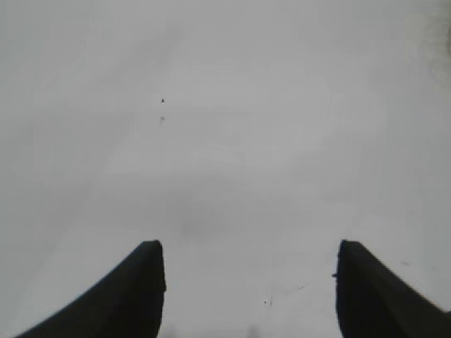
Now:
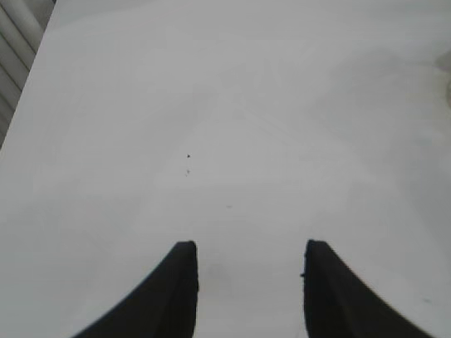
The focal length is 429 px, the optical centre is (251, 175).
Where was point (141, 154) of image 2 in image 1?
[111, 93]
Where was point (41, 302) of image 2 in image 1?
[4, 254]
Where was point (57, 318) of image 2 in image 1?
[23, 271]
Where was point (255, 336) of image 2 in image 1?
[230, 295]
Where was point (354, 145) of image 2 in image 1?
[343, 94]
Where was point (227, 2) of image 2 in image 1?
out of view
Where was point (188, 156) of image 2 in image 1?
[164, 98]
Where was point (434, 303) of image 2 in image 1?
[413, 266]
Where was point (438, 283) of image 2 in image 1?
[418, 246]
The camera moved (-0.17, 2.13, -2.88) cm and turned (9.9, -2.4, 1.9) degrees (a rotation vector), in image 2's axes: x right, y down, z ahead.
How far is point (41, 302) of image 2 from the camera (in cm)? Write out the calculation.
In image 1: (4, 254)
Lens distortion: small
Without the rotation = (4, 254) rotated by (-9.9, 2.4, -1.9) degrees = (20, 339)
Parallax in y = 339 - 302 = 37 px
Pixels from centre = 339 - 175 = 164 px
Depth = (focal length × move down - pixels from centre × move ahead) / parallax = (429 × 2.13 - 164 × (-2.88)) / 37 = (913.77 - (-472.32)) / 37 = 1386.09 / 37 = 37.5 cm
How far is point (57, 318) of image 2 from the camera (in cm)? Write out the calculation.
In image 1: (23, 271)
Lens distortion: small
Without the rotation = (23, 271) rotated by (-9.9, 2.4, -1.9) degrees = (38, 357)
Parallax in y = 357 - 318 = 39 px
Pixels from centre = 357 - 175 = 182 px
Depth = (focal length × move down - pixels from centre × move ahead) / parallax = (429 × 2.13 - 182 × (-2.88)) / 39 = (913.77 - (-524.16)) / 39 = 1437.93 / 39 = 36.9 cm
